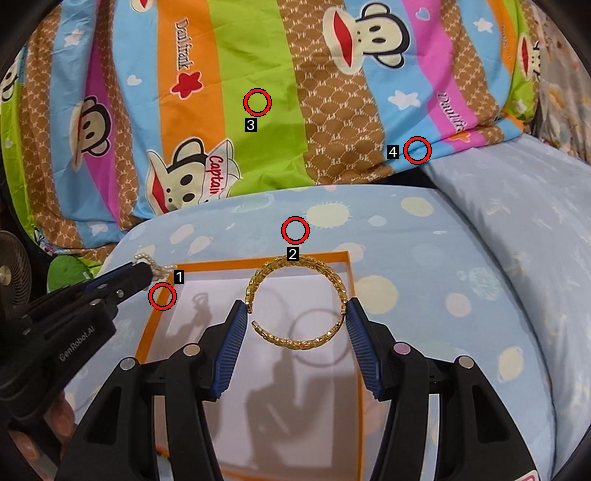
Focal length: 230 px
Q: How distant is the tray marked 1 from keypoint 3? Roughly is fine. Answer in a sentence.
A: The Euclidean distance from keypoint 3 to the tray marked 1 measures 0.36 m.
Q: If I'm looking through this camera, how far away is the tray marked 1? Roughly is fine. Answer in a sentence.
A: The camera depth at the tray marked 1 is 0.22 m.
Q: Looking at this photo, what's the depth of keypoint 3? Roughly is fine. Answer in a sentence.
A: Keypoint 3 lies at roughly 0.35 m from the camera.
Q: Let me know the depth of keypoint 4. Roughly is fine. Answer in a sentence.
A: Keypoint 4 lies at roughly 0.34 m from the camera.
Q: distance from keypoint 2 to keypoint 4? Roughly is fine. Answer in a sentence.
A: The distance of keypoint 2 from keypoint 4 is about 0.27 m.
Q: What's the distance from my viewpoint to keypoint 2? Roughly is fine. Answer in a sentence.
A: Keypoint 2 has a depth from the camera of 0.31 m.
